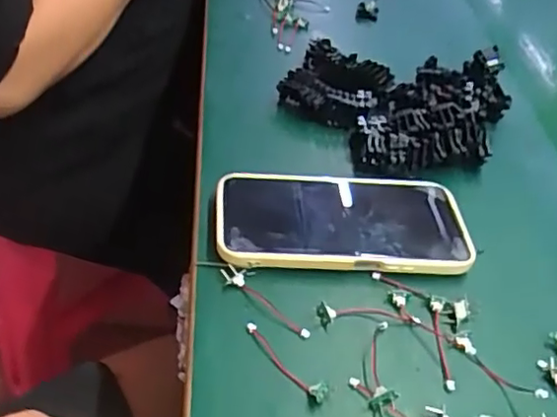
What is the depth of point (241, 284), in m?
0.370
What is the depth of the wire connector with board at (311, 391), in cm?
34.5
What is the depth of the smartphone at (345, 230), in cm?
41.6
